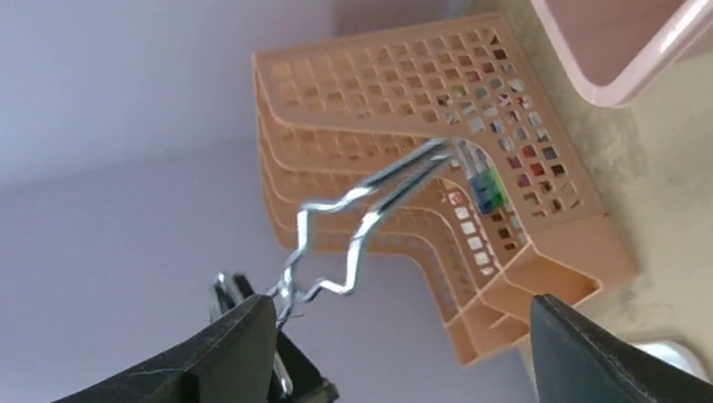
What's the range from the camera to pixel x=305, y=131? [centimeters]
Depth: 64.8 centimeters.
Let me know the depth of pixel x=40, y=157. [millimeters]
About 798 millimeters.
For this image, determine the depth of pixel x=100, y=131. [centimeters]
I'd estimate 78.1 centimeters.
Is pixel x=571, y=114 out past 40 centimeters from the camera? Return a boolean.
true
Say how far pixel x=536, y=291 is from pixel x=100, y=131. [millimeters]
Straight line: 567 millimeters.
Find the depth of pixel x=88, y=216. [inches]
Pixel x=88, y=216 sits about 33.7 inches away.
